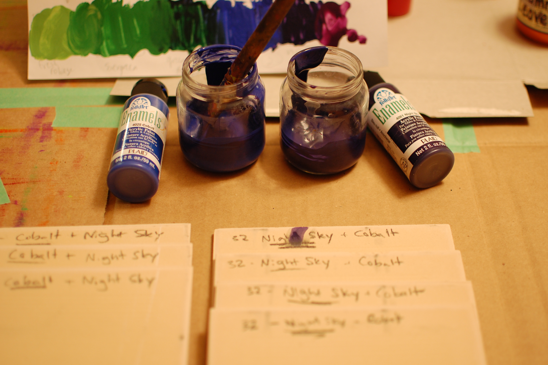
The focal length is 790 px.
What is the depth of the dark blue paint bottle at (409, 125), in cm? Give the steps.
Opposite edges: (364, 71), (445, 177)
Actual size: about 9.6 cm
Size in the image = sqrt((445 - 364)^2 + (177 - 71)^2) = 133 px
Distance from the camera = focal length * actual size / size in the image = 790 * 9.6 / 133 = 57.0 cm
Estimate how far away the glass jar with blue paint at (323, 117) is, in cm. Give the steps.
Opposite edges: (323, 45), (323, 174)
Actual size: about 9.0 cm
Size in the image = 174 - 45 = 129 px
Distance from the camera = focal length * actual size / size in the image = 790 * 9.0 / 129 = 55.1 cm
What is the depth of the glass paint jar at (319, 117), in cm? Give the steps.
Opposite edges: (324, 46), (324, 173)
Actual size: about 8.9 cm
Size in the image = 173 - 46 = 127 px
Distance from the camera = focal length * actual size / size in the image = 790 * 8.9 / 127 = 55.4 cm
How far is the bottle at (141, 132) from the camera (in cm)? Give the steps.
Opposite edges: (154, 78), (129, 202)
Actual size: about 9.0 cm
Size in the image = sqrt((154 - 129)^2 + (202 - 78)^2) = 126 px
Distance from the camera = focal length * actual size / size in the image = 790 * 9.0 / 126 = 56.4 cm
